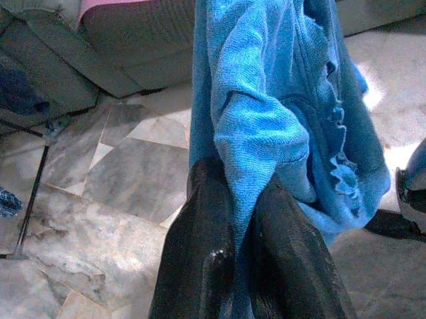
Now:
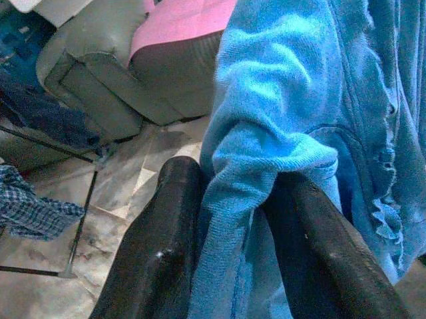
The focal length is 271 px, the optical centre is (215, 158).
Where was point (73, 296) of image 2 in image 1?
[25, 278]
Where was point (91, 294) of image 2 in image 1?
[45, 275]
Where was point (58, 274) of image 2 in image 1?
[6, 256]
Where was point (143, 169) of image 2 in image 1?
[100, 144]
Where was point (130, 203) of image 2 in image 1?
[86, 180]
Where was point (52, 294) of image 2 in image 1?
[1, 277]
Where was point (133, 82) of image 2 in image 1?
[85, 47]
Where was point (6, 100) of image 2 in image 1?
out of view
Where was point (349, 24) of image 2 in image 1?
out of view
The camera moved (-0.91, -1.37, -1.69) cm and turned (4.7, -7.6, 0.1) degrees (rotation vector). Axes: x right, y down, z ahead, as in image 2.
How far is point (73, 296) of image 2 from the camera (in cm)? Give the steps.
Match in image 1: (25, 278)
Lens distortion: small
Corrected for the turn = (25, 278) rotated by (-4.7, 7.6, -0.1) degrees = (69, 295)
Disparity in x = 69 - 73 = -4 px, too small to triangulate
Depth ≈ 101.5 cm
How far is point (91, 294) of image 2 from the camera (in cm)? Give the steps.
Match in image 1: (45, 275)
Lens distortion: small
Corrected for the turn = (45, 275) rotated by (-4.7, 7.6, -0.1) degrees = (86, 293)
Disparity in x = 86 - 91 = -5 px, too small to triangulate
Depth ≈ 98.8 cm
